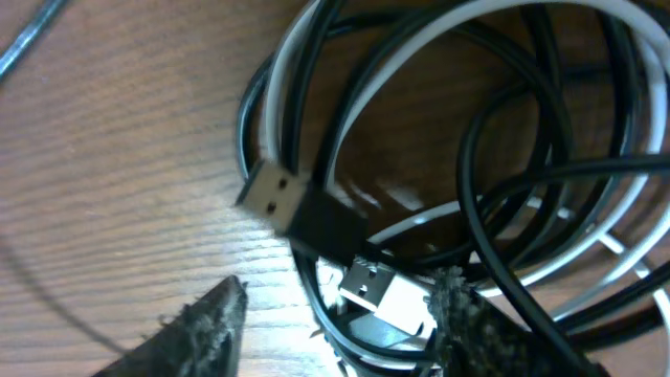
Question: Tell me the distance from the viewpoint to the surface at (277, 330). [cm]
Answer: 13.1 centimetres

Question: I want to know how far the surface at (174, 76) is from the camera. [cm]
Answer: 10.4 centimetres

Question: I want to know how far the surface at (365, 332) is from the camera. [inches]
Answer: 4.2 inches

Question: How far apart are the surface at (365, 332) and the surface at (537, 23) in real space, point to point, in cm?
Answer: 9.6 centimetres

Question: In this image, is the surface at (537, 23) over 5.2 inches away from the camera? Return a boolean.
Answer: false

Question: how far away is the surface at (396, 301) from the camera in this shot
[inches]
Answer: 3.6 inches

